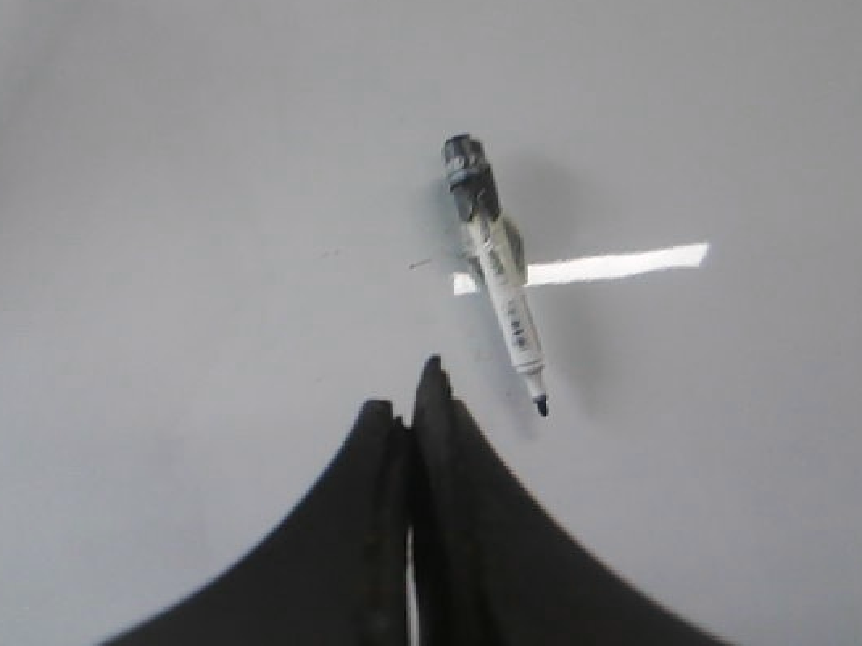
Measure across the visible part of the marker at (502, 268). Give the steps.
Actual size ≈ 11.7 cm
Edges: (451, 137), (542, 372)
Size in pixels = sqrt((542 - 451)^2 + (372 - 137)^2) = 252 px
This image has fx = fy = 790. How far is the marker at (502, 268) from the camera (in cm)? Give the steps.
Depth = focal length * actual size / size in pixels = 790 * 11.7 / 252 = 36.7 cm
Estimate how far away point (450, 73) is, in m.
0.399
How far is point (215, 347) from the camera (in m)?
0.387
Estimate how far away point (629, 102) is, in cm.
39.7
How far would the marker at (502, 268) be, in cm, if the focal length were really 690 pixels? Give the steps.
Depth = focal length * actual size / size in pixels = 690 * 11.7 / 252 = 32.0 cm
